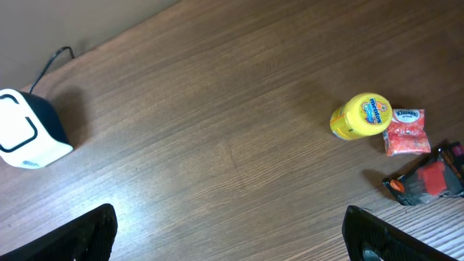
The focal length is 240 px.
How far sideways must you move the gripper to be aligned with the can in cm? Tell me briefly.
Probably 17.2 cm right.
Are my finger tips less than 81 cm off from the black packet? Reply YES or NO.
YES
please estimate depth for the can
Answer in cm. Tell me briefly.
30.8 cm or so.
